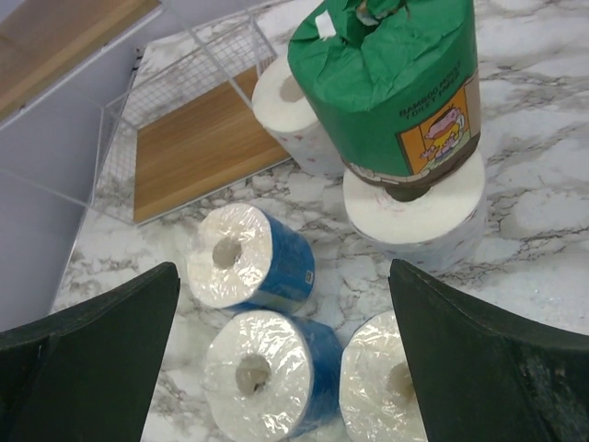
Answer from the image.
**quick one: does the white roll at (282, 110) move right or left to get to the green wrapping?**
Right

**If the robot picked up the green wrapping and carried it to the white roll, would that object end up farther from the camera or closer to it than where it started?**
Farther

